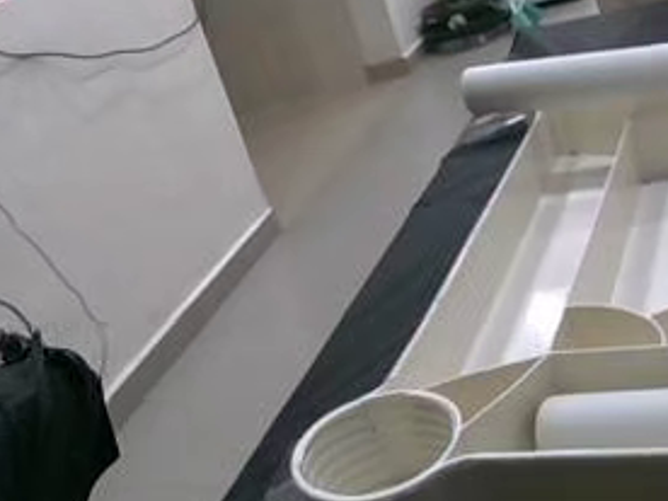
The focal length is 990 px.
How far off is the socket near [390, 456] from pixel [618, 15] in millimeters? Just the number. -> 570
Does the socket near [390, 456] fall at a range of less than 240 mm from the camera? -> No.
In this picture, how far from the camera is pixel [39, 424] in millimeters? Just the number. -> 89
